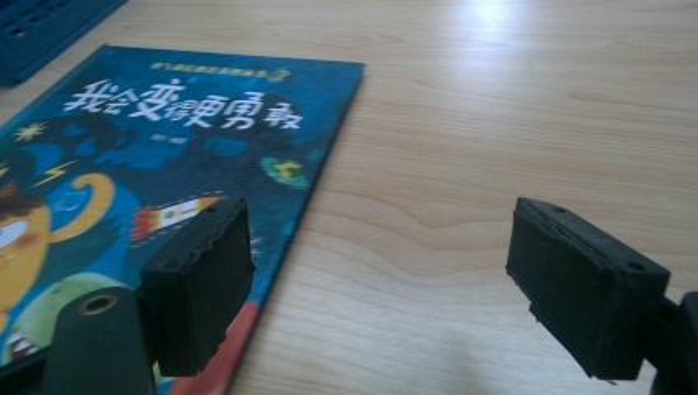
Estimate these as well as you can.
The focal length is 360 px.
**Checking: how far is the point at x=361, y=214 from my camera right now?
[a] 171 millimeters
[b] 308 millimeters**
a

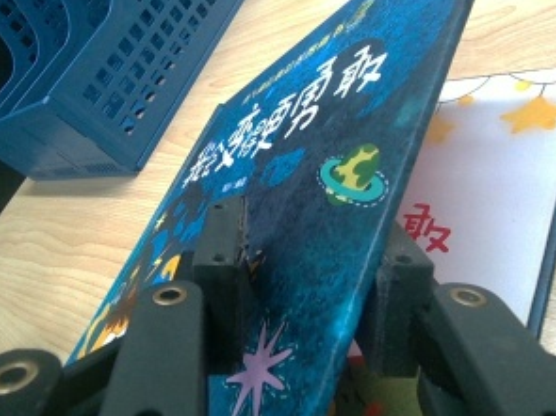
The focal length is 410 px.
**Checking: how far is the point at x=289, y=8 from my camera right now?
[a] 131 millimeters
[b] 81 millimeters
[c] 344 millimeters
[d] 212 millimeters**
c

